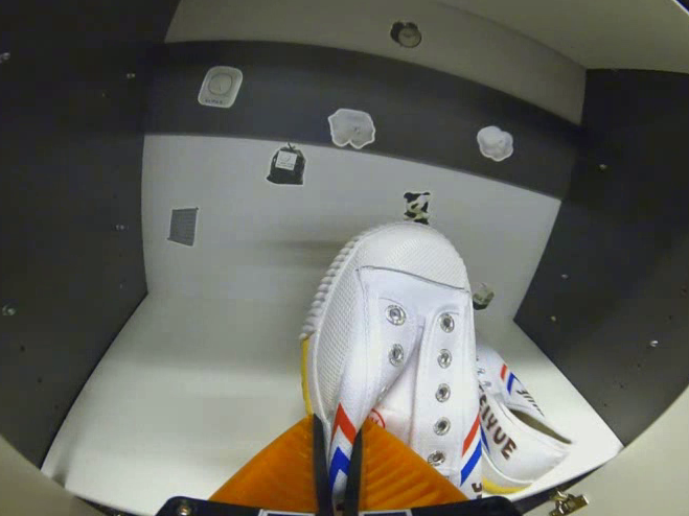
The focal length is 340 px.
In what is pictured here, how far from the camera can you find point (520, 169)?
0.339 meters

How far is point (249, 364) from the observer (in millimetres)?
259

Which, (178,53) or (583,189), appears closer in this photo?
(178,53)

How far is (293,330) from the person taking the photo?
0.316 meters

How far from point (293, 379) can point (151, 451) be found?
131 millimetres

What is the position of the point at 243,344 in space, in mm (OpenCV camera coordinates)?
(-92, 88, 283)

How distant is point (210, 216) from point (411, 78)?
243 millimetres

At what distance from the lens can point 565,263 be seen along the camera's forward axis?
0.356 meters

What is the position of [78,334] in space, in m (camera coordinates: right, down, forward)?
(-0.208, 0.064, 0.195)

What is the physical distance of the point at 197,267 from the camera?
31.2cm

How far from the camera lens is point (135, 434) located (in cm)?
16.1

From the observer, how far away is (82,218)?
0.642 feet

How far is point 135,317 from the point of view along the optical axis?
283mm

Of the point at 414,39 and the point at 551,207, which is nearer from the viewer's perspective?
the point at 414,39

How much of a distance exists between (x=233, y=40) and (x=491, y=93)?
262 millimetres

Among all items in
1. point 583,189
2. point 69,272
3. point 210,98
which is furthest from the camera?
point 583,189

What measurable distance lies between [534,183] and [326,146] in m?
0.254

